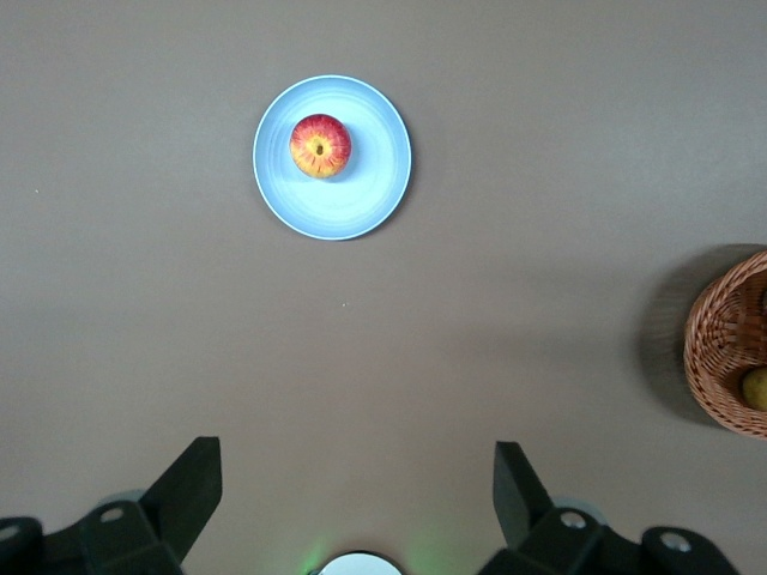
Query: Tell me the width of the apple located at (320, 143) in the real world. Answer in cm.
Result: roughly 7.1 centimeters
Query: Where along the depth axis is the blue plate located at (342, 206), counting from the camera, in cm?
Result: roughly 60.2 centimeters
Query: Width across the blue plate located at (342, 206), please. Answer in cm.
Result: roughly 19.7 centimeters
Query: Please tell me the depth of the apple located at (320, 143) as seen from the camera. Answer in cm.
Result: roughly 53.7 centimeters
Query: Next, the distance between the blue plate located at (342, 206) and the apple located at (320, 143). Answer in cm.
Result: roughly 9.1 centimeters
